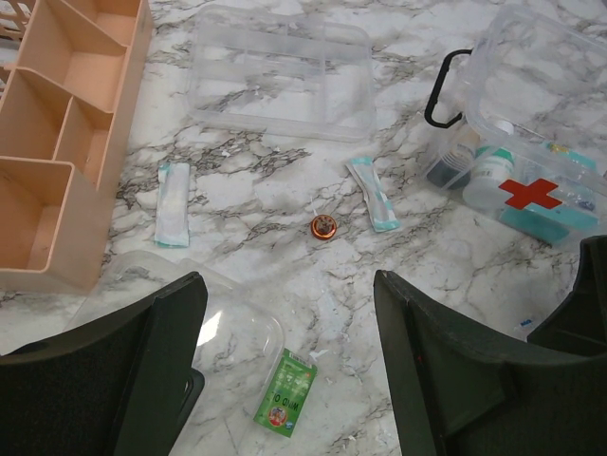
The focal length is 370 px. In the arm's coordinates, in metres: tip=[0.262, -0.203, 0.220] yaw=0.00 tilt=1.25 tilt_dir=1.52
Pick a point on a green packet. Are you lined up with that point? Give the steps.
Green packet: at (285, 391)
Where the gripper would land if it went straight down: (265, 334)
Gap right in the picture ~ 0.017 m
Gap up in the picture ~ -0.049 m
Picture right, in the arm's axes = (cos(yaw), sin(yaw)) = (cos(0.00), sin(0.00)) = (1.000, 0.000)
Picture up, in the arm's axes = (-sin(yaw), cos(yaw)) = (0.000, 1.000)
Move = gap right * picture right + gap up * picture up = 0.017 * (1.000, 0.000) + (-0.049) * (0.000, 1.000) = (0.017, -0.049) m
Target = tip + move = (0.262, -0.203) + (0.017, -0.049) = (0.279, -0.252) m
Distance to move = sqrt(0.017**2 + (-0.049)**2) = 0.052 m
Lined up (within 0.02 m)? 0.052 >= 0.02, so no
